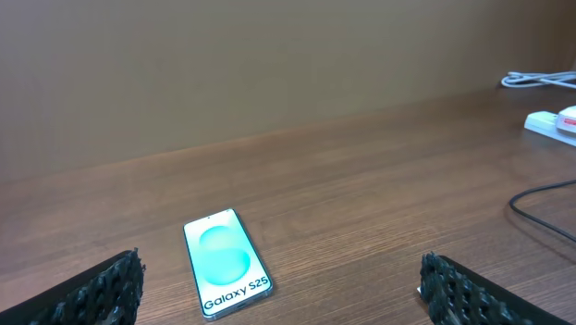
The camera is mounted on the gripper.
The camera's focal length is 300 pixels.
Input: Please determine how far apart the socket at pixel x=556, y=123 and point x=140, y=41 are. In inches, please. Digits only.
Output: 28.4
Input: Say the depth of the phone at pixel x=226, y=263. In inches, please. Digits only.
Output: 12.6
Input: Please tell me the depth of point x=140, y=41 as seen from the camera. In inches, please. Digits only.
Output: 19.9
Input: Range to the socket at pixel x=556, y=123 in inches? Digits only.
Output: 19.8
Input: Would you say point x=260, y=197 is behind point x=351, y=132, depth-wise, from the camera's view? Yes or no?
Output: no
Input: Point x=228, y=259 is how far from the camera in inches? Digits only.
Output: 12.8
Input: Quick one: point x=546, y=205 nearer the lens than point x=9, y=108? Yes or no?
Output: yes
